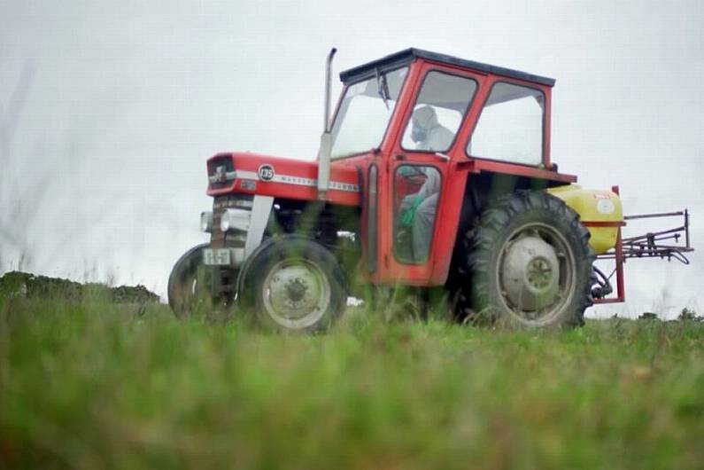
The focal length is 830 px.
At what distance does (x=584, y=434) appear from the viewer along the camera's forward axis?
2420mm

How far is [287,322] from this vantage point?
5895mm

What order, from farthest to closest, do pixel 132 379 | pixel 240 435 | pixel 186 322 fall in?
pixel 186 322
pixel 132 379
pixel 240 435

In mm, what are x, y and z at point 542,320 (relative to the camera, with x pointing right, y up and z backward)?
(1699, -763, -7441)

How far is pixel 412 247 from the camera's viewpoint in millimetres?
6766

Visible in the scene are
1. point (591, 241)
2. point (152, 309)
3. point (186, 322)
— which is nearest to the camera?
point (186, 322)

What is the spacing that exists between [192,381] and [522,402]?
1.02 metres

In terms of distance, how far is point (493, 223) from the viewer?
7.00 metres

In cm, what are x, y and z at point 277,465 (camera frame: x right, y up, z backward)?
(-16, -48, -174)

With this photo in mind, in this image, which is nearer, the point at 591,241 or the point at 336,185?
the point at 336,185

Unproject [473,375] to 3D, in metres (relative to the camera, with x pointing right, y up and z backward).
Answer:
(0.35, -0.40, -2.40)

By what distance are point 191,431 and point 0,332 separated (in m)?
1.41

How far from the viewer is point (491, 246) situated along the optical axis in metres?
6.94

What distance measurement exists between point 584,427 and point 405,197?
435cm

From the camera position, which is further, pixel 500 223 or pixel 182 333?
pixel 500 223

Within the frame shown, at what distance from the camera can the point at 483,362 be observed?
3.21 meters

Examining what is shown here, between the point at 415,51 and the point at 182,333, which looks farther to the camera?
the point at 415,51

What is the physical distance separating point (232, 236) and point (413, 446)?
4597mm

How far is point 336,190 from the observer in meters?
6.51

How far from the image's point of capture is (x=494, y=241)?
6.98m

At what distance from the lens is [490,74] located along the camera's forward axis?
7234mm

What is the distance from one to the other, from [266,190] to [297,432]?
4.55 m

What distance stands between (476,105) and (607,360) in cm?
319
